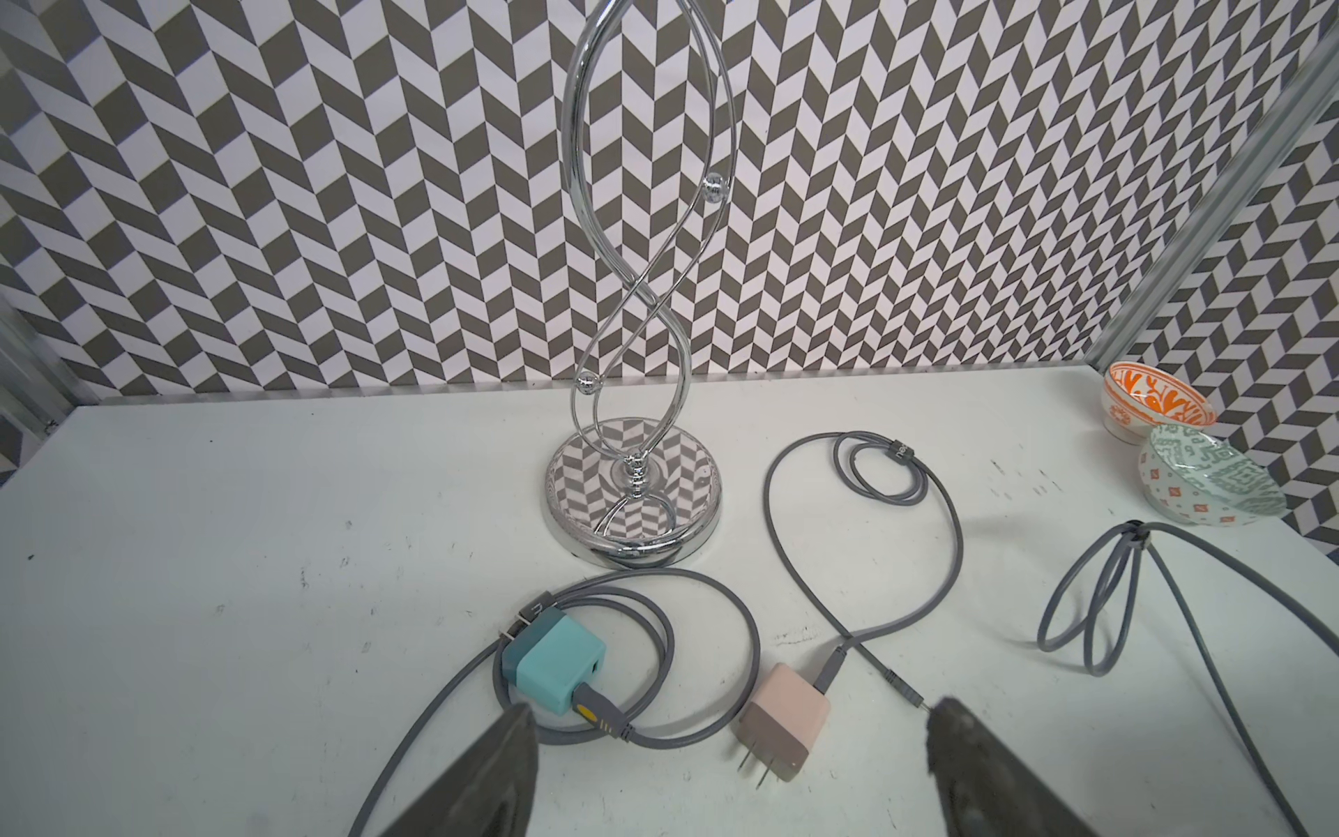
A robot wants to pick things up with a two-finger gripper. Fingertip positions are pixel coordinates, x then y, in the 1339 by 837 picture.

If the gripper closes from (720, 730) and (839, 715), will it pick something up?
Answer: Yes

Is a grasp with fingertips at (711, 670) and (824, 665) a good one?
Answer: No

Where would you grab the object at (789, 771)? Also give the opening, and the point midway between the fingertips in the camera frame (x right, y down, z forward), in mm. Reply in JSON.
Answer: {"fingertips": [[736, 693], [823, 767]], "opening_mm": 63, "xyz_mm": [41, 161, 290]}

